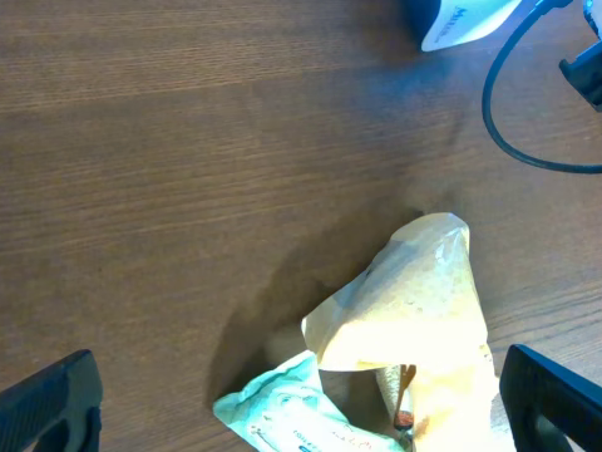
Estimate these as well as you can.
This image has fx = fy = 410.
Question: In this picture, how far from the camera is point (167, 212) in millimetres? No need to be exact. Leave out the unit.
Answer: 299

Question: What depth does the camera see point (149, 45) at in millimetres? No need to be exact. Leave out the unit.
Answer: 310

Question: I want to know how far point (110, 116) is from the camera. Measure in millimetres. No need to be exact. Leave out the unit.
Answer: 298

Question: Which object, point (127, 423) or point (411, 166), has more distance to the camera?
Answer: point (411, 166)

